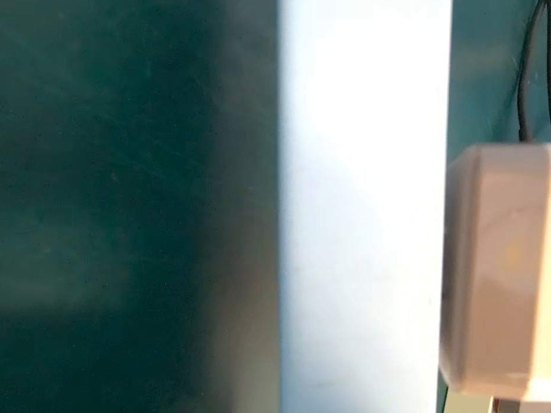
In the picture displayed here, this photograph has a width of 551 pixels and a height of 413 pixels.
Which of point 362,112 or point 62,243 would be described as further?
point 62,243

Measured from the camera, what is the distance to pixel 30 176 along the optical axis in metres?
0.080

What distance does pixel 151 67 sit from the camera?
94mm

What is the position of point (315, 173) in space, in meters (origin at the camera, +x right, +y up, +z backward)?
(0.006, 0.004, -0.053)

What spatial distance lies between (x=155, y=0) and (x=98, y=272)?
0.054 metres

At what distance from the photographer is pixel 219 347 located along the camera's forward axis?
108 millimetres

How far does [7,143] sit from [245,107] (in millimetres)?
52

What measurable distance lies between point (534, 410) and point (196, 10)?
0.236 metres

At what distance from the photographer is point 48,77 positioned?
0.082 m

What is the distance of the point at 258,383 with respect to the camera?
11.7 cm

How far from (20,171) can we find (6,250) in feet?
0.042

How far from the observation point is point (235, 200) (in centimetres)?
11.0

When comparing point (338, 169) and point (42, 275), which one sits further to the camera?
point (42, 275)

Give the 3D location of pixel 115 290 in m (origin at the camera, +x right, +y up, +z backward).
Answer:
(-0.032, -0.017, -0.089)

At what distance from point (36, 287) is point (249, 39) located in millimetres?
73

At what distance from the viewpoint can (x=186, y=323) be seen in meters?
0.101

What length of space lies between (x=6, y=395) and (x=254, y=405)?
2.44 inches

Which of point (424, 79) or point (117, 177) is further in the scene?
point (117, 177)

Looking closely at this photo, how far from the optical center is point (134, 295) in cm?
9.2

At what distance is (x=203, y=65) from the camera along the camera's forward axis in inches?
4.04

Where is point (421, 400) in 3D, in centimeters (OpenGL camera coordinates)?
(2.3, -2.8, -5.6)
